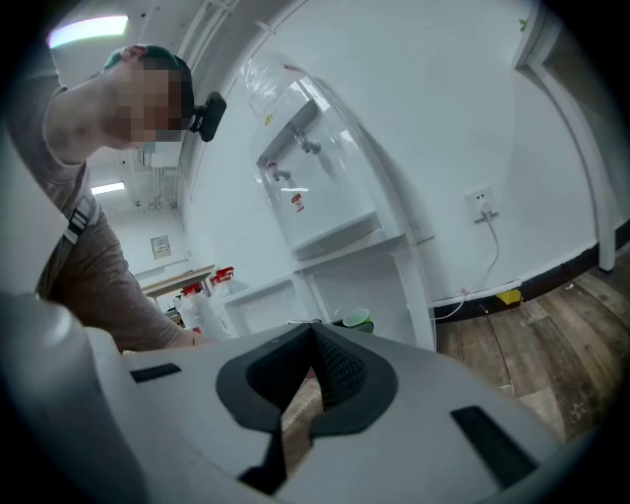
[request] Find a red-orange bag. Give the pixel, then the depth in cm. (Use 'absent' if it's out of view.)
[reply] absent
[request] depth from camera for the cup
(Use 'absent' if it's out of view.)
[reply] It's roughly 34.7cm from the lens.
